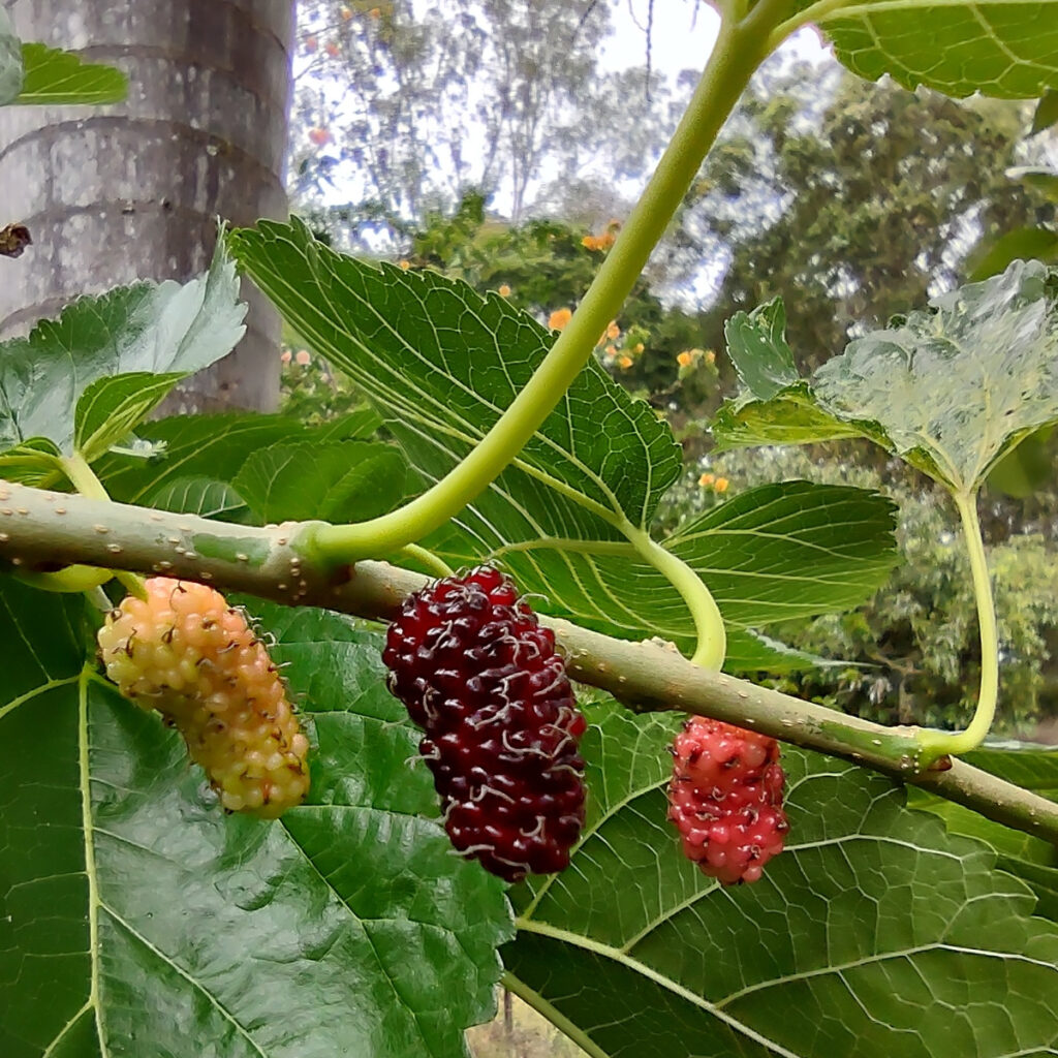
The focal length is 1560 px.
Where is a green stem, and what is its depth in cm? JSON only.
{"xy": [988, 648], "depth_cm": 17.1}
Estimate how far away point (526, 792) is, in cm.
13.0
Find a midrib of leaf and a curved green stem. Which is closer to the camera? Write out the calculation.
Midrib of leaf: at (438, 403), depth: about 17.7 cm
Curved green stem: at (587, 313), depth: about 12.8 cm
Compare the depths: 12.8 < 17.7
Answer: curved green stem
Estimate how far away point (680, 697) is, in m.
0.15
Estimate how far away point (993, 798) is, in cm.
16.3
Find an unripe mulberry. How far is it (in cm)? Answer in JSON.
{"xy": [491, 720], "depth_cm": 13.2}
